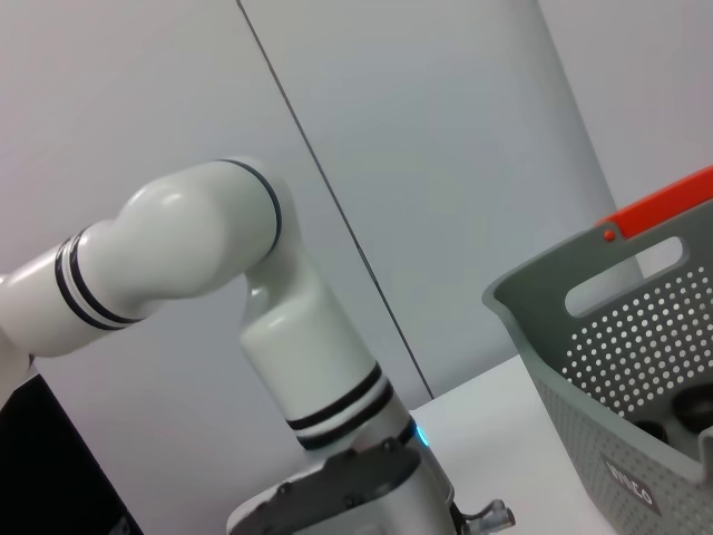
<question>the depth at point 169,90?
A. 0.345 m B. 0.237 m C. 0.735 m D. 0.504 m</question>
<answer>C.</answer>
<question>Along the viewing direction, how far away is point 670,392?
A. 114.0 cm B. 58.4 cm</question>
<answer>B.</answer>
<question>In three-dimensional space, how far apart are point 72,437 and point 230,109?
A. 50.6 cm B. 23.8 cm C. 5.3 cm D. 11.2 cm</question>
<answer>A.</answer>
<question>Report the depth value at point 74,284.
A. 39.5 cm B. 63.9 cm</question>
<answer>A.</answer>
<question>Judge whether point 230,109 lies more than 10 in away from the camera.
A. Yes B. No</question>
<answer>A.</answer>
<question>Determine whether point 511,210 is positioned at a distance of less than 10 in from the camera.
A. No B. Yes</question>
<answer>A.</answer>
